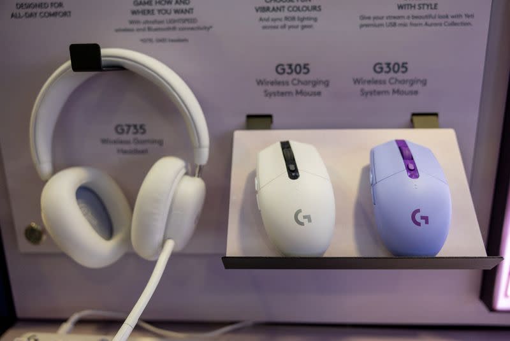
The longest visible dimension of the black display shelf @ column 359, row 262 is 21.5 cm.
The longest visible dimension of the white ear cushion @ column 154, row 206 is 8.7 cm.
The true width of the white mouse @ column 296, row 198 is 5.8 cm.
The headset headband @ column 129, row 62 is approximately 14.1 cm in width.
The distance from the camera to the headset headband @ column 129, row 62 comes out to 52.9 cm.
